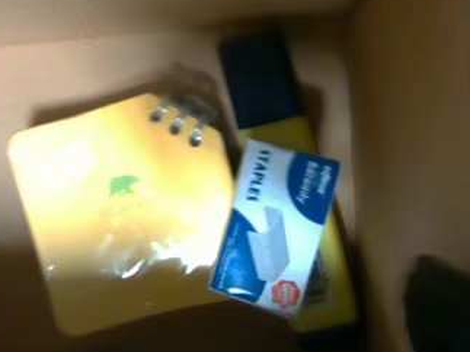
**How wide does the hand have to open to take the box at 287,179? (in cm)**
About 2.8 cm.

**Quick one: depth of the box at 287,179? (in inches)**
Depth: 5.8 in.

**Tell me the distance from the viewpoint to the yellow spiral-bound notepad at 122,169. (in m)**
It's 0.176 m away.

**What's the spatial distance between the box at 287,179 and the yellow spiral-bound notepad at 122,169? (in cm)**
About 6.2 cm.

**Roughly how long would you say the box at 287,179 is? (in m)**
I'd guess 0.050 m.

